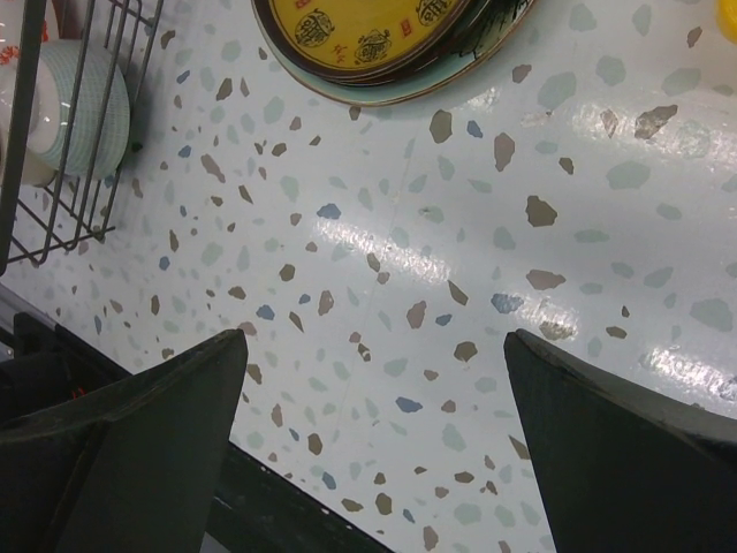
Question: Camera distance of the surface at (671,514)? [centimeters] Digits only.
Answer: 7

Question: Could you estimate how far the surface at (115,520) is from the camera? [centimeters] Digits only.
Answer: 8

Question: What is the depth value of the surface at (650,125)? [centimeters] Digits only.
Answer: 22

Question: The surface at (556,524) is how far from the camera? [centimeters] Digits only.
Answer: 11

Question: Determine whether the surface at (577,97) is located at a distance greater than 10 cm from the camera.
Answer: yep

Question: What's the depth of the surface at (463,373) in this frame? [centimeters] Digits only.
Answer: 29

Question: What's the camera's distance to the surface at (152,333)? [centimeters] Digits only.
Answer: 44

